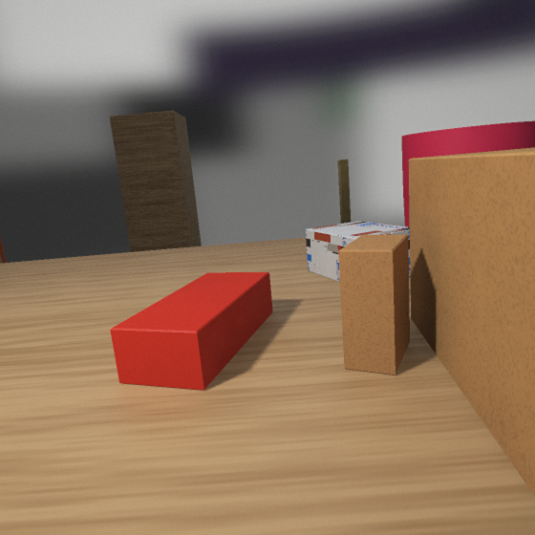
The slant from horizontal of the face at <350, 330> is 90 degrees.
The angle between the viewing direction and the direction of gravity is 77 degrees.
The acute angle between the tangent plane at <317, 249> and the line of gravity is 0 degrees.
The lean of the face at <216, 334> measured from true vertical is 0 degrees.
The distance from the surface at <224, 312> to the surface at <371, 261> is 9.1 centimeters.
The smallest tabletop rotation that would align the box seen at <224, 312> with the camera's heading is 19 degrees.
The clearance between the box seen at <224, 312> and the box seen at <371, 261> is 6.9 centimeters.
